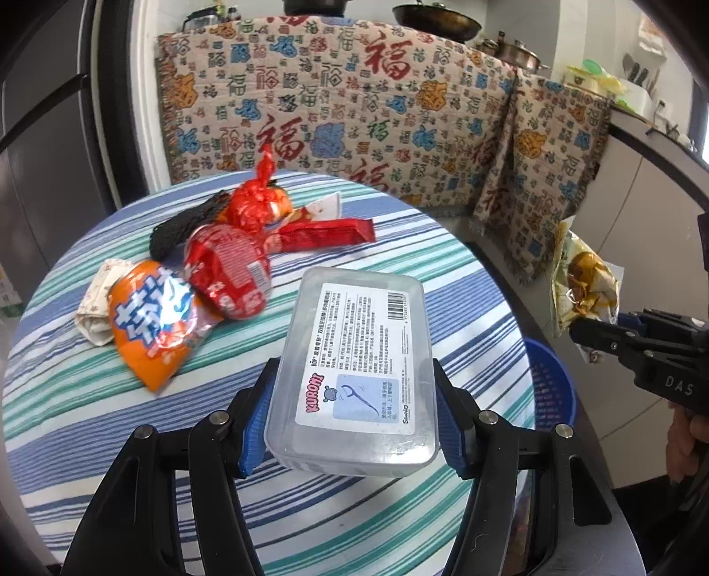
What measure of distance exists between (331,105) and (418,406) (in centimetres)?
65.8

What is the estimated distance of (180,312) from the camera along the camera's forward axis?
0.177m

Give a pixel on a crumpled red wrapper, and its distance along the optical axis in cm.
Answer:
(230, 270), 20.8 cm

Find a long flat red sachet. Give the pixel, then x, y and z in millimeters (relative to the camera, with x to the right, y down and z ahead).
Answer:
[324, 234], at (-30, -62, 288)

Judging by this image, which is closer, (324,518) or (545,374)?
(324,518)

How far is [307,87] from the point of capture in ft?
1.602

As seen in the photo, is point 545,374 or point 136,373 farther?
point 545,374

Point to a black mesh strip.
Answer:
(185,221)

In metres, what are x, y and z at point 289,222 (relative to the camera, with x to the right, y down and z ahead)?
(-0.072, -0.080, 0.300)

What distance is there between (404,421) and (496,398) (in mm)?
159

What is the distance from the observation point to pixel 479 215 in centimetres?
79.8

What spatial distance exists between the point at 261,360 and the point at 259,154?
0.563 m

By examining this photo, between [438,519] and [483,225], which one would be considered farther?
[483,225]

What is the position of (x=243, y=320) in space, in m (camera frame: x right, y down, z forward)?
(-0.096, 0.024, 0.229)

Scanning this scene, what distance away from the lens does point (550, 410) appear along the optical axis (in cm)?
46.1

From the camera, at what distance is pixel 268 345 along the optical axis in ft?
0.702

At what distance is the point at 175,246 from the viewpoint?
254 millimetres

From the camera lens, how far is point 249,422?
7.4cm

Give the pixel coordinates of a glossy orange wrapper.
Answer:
(155,323)

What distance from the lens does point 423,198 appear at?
79.6 cm

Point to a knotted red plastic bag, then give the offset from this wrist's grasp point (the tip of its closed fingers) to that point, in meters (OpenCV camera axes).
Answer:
(256, 203), offset (-0.105, -0.133, 0.149)

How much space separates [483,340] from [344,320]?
7.37 inches

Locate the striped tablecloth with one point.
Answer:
(65,398)
